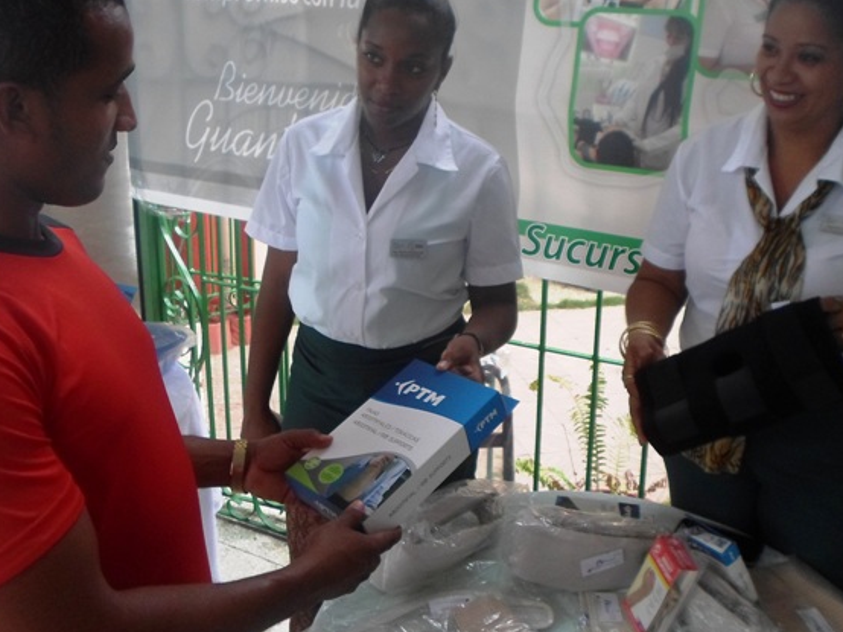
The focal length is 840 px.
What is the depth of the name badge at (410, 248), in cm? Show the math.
Edge pixels: (389, 247), (427, 247)
Actual span ≈ 6.1 cm
Apparent span = 427 - 389 = 38 px
Depth = focal length · actual span / apparent span = 840 · 6.1 / 38 = 134.8 cm
